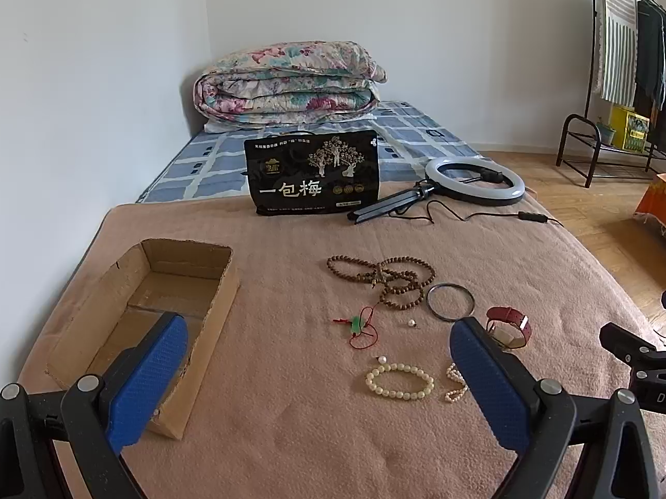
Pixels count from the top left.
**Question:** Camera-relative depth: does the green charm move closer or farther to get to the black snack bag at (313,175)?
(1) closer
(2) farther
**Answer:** 2

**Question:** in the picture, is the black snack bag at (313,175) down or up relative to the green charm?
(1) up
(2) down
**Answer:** 1

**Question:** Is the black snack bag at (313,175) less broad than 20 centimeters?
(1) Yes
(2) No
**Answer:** 1

